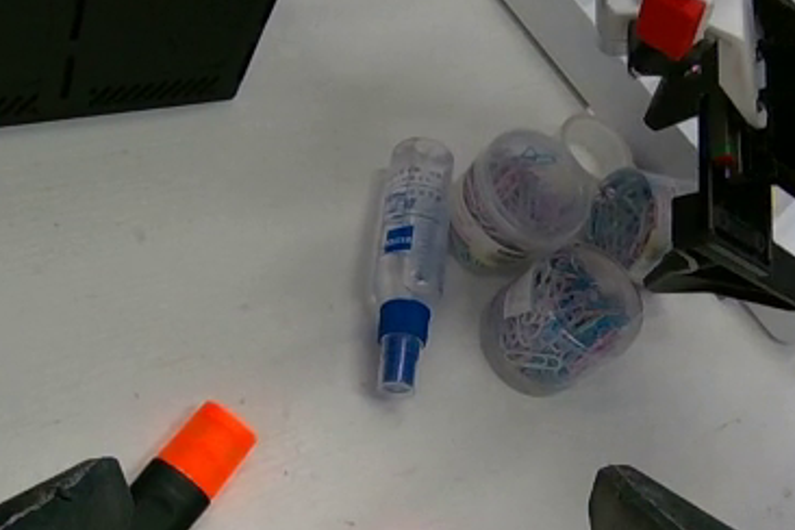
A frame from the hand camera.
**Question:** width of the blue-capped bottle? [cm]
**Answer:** 3.0 cm.

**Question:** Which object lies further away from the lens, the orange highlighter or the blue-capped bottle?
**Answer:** The blue-capped bottle.

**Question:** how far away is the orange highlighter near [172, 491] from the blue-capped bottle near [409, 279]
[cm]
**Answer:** 14.2 cm.

